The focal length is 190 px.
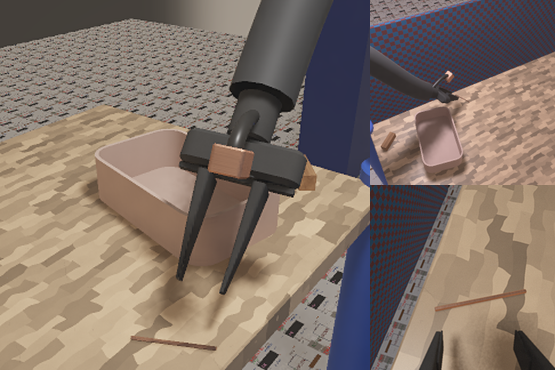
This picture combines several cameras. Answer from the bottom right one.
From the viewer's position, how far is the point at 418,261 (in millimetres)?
1216

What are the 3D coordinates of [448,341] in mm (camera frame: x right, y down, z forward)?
(-10, 48, 142)

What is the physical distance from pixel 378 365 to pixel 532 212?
1.018 metres

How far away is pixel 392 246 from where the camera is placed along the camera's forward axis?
2.621ft

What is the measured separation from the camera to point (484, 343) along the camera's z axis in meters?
0.144

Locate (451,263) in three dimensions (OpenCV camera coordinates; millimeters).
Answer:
(-10, -12, 172)

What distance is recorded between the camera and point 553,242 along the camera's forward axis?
0.192 m

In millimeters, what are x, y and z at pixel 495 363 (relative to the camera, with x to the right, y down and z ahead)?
(24, 62, 138)

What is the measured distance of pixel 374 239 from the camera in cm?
64.7

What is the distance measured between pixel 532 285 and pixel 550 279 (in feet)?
0.063

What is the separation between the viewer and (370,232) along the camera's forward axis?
61.5 centimetres

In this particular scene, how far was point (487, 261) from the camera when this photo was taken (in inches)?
6.92

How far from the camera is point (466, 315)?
0.152m

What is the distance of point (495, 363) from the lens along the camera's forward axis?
0.138m
